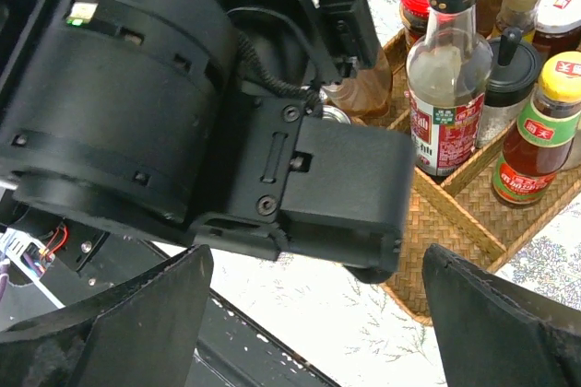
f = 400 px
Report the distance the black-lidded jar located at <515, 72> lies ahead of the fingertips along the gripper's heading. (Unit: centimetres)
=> Approx. 22.8 centimetres.
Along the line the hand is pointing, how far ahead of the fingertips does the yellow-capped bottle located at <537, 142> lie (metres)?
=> Something like 0.146 metres.
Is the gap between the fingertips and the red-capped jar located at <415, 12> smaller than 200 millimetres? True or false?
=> false
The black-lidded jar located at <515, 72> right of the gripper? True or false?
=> true
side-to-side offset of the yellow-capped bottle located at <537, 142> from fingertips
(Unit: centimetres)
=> Best guess: 16.8 centimetres right.
